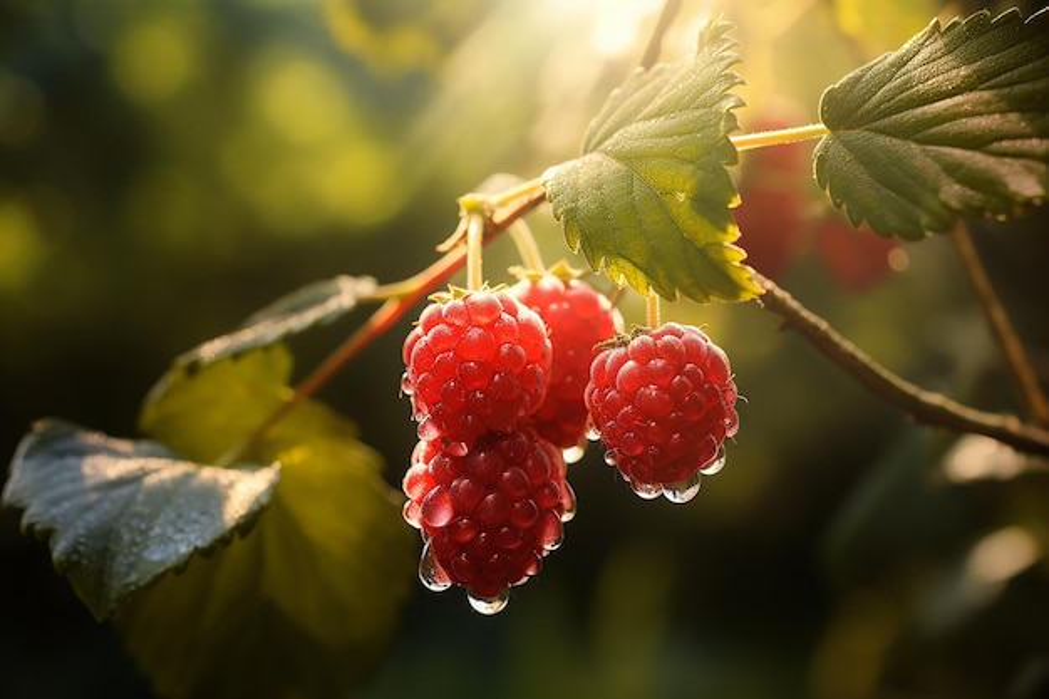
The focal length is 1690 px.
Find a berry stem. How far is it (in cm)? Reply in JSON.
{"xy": [392, 312], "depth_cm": 24.3}
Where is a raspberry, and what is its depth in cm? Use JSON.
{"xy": [488, 512], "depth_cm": 19.3}
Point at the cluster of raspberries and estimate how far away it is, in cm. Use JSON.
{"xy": [543, 419], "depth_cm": 21.1}
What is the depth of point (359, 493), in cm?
26.9
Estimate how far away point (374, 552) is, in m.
0.272
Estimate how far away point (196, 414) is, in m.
0.276
